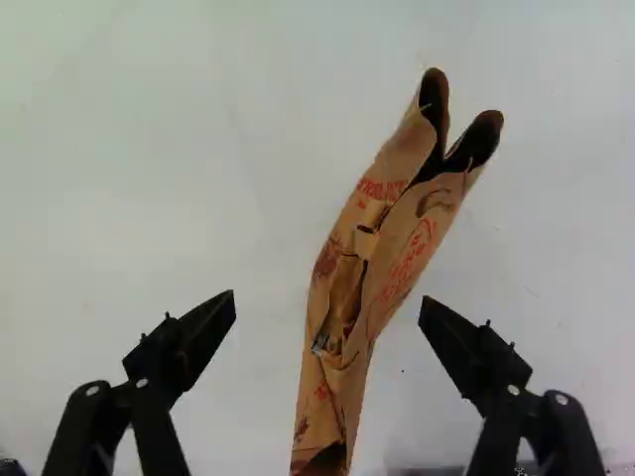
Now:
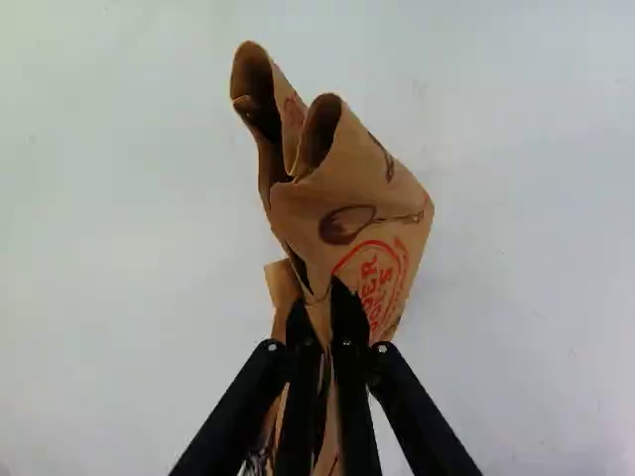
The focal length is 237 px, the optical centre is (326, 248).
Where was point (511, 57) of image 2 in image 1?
[514, 32]
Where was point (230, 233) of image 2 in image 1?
[229, 207]
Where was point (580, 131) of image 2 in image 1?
[579, 110]
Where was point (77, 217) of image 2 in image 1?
[71, 190]
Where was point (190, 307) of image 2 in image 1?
[188, 282]
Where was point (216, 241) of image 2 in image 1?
[215, 215]
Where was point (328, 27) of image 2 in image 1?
out of view
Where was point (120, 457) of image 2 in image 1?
hidden
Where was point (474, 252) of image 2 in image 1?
[471, 228]
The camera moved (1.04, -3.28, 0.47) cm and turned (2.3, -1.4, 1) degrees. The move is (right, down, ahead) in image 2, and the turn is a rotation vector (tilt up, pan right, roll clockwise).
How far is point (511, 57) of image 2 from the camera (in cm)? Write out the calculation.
Match in image 1: (514, 32)
Lens distortion: too large to triangulate
Estimated depth ≈ 39.3 cm
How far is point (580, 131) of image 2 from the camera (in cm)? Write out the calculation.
Match in image 1: (579, 110)
Lens distortion: too large to triangulate
Estimated depth ≈ 39.0 cm
